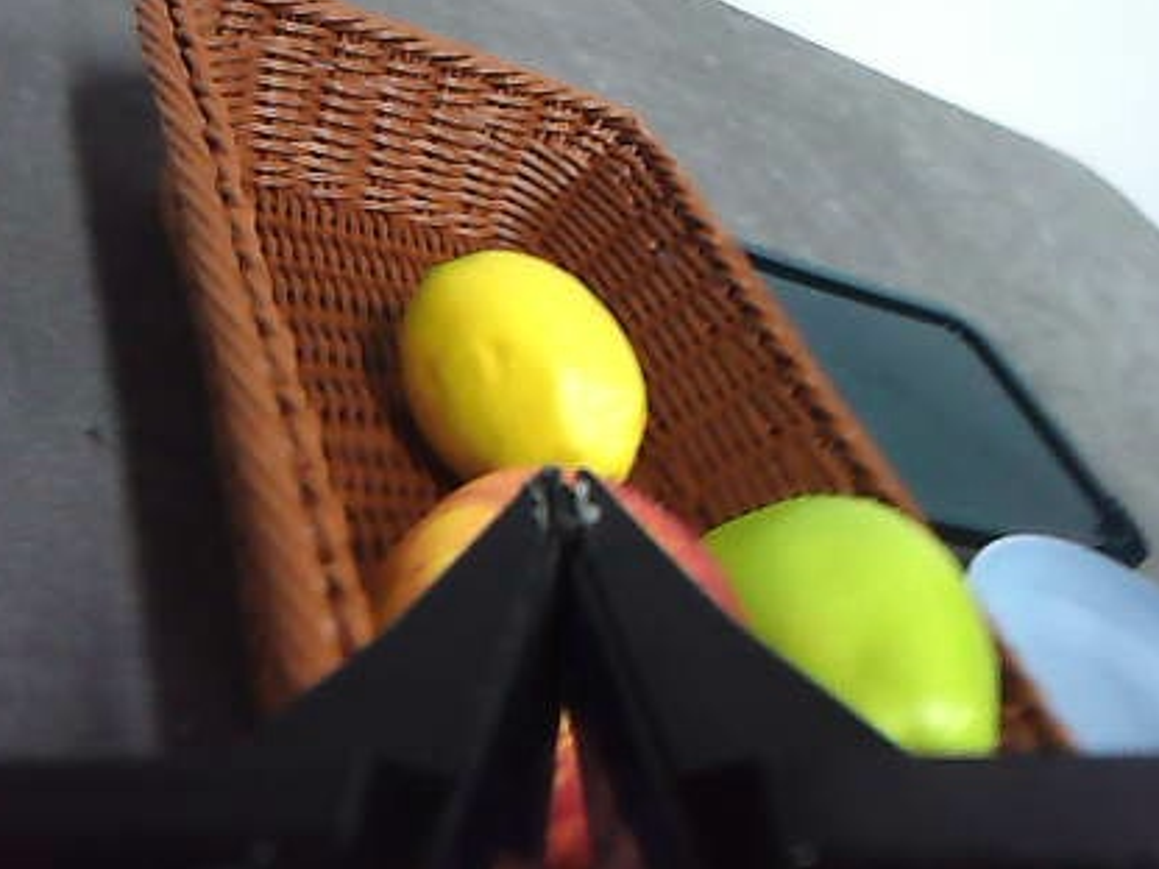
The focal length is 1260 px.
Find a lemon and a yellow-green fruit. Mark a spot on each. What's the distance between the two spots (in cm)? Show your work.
Lemon: at (522, 374), depth ≈ 30.2 cm
Yellow-green fruit: at (851, 589), depth ≈ 26.4 cm
Gap in the image plane ≈ 8.1 cm
Depth gap = 30.2 - 26.4 = 3.8 cm
Straight-line distance = √(gap in the image plane² + depth gap²) = √(8.1² + 3.8²) = 8.9 cm
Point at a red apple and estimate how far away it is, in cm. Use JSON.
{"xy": [397, 577], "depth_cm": 22.7}
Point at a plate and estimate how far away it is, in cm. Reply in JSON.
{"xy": [1140, 675], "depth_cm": 47.5}
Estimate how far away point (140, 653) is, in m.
0.256
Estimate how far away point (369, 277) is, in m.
0.390
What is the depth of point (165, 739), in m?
0.245
